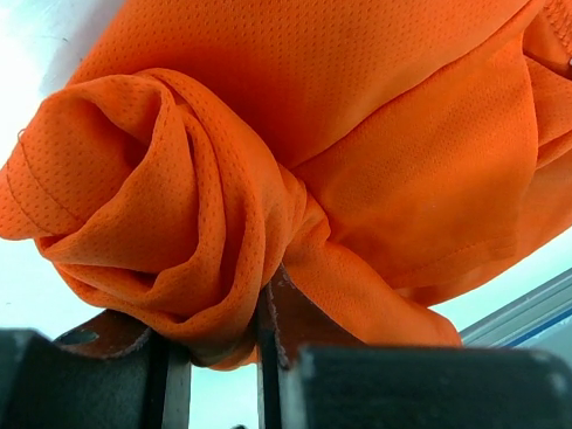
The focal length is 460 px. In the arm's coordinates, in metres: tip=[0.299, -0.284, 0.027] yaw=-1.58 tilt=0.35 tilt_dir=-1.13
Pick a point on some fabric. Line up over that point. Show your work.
Fabric: at (339, 97)
Spot straight below the gripper: (216, 215)
Gap right in the picture: about 0.031 m
Gap up in the picture: about 0.052 m
Picture right, in the arm's axes = (cos(yaw), sin(yaw)) = (cos(-1.58), sin(-1.58)) = (-0.009, -1.000)
Picture up, in the arm's axes = (-sin(yaw), cos(yaw)) = (1.000, -0.009)
Move = gap right * picture right + gap up * picture up = 0.031 * (-0.009, -1.000) + 0.052 * (1.000, -0.009) = (0.052, -0.031) m
Target = tip + move = (0.299, -0.284) + (0.052, -0.031) = (0.351, -0.315) m
Distance to move = sqrt(0.052^2 + (-0.031)^2) = 0.061 m
Lined up before moving (within 0.02 m)? 0.061 >= 0.02, so no
